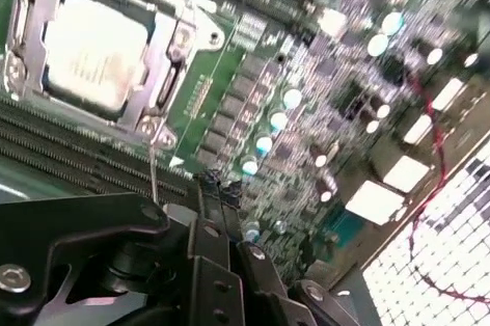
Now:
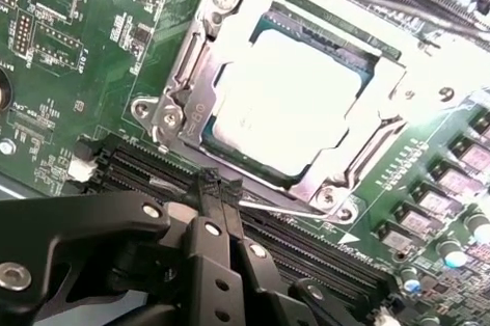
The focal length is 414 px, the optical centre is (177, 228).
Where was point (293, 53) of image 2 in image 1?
[94, 11]
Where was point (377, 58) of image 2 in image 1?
[154, 13]
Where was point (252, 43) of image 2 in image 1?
[62, 3]
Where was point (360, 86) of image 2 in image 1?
[148, 35]
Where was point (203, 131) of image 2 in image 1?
[42, 79]
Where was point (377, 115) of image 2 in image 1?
[167, 58]
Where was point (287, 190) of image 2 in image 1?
[115, 123]
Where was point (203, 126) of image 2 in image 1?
[41, 74]
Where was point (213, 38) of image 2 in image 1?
[33, 1]
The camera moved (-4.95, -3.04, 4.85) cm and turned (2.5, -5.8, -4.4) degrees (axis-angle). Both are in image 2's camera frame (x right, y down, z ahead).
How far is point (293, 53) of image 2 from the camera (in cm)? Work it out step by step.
Same point in image 1: (94, 11)
Lens distortion: small
Corrected for the turn = (94, 11) rotated by (-2.5, 5.8, 4.4) degrees = (154, 32)
Shift in x = 154 − 293 = -139 px
Pixels from centre = 154 − 177 = -23 px
Depth = (focal length × move right − pixels from centre × move ahead) ÷ shift = (414 × (-4.95) − (-23) × 4.85) ÷ (-139) = (-2049.3 − (-111.55)) ÷ (-139) = -1937.75 ÷ (-139) = 13.9 cm
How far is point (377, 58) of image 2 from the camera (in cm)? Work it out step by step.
Same point in image 1: (154, 13)
Lens distortion: small
Corrected for the turn = (154, 13) rotated by (-2.5, 5.8, 4.4) degrees = (212, 36)
Shift in x = 212 − 377 = -165 px
Pixels from centre = 212 − 177 = 35 px
Depth = (focal length × move right − pixels from centre × move ahead) ÷ shift = (414 × (-4.95) − 35 × 4.85) ÷ (-165) = (-2049.3 − 169.75) ÷ (-165) = -2219.05 ÷ (-165) = 13.4 cm
